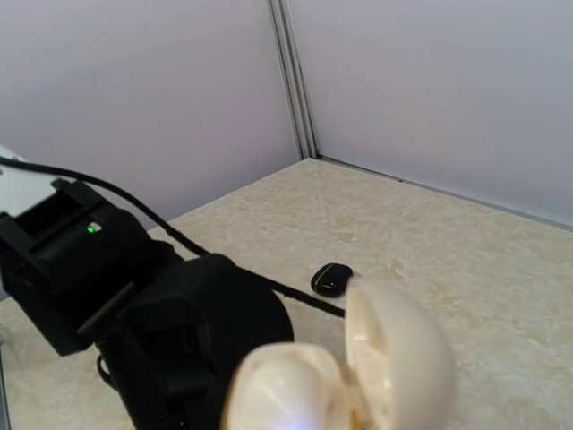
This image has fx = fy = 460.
[request] The spot at pixel (358,58) closer than the small closed black case seen at (331,279)?
[reply] No
[request] Which one is more distant from the lens: the spot at pixel (135,356) or the spot at pixel (384,89)? Use a full sentence.
[reply] Comparing the spot at pixel (135,356) with the spot at pixel (384,89), the object at greater depth is the spot at pixel (384,89).
[request] I need to know which is nearer the camera, the spot at pixel (544,48) or the spot at pixel (236,294). Use a full sentence.
[reply] Depth-wise, of the spot at pixel (544,48) and the spot at pixel (236,294), the nearer is the spot at pixel (236,294).
[request] Need to know the nearer one: the spot at pixel (164,309) or the spot at pixel (100,412). Use a full sentence.
[reply] Of the spot at pixel (100,412) and the spot at pixel (164,309), the one nearer the lens is the spot at pixel (164,309).
[request] Straight-line distance, the small closed black case seen at (331,279) to the spot at pixel (236,294)? Use a full sentence.
[reply] Taking depth into account, the small closed black case seen at (331,279) and the spot at pixel (236,294) are 35.0 cm apart.
